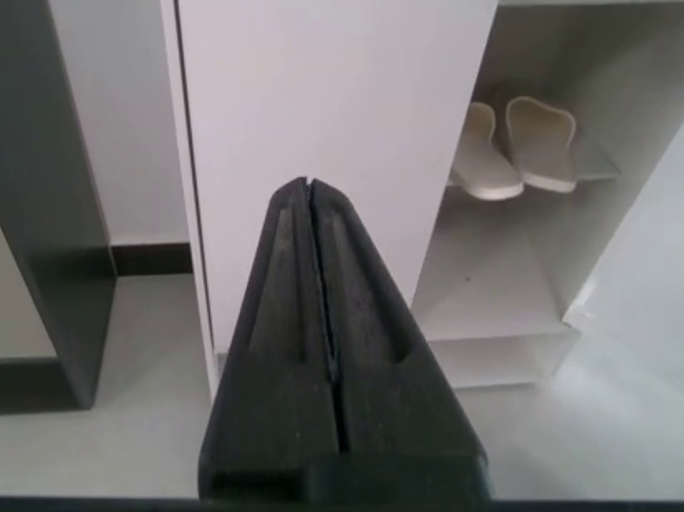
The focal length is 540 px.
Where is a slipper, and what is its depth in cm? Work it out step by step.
Position in the image: (540, 125)
Opposite edges: (507, 144), (570, 144)
Size in pixels = 570 - 507 = 63 px
Actual size ≈ 7.7 cm
Depth = focal length · actual size / size in pixels = 540 · 7.7 / 63 = 66.0 cm
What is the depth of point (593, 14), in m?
0.65
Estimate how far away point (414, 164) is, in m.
0.50
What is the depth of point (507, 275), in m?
0.77
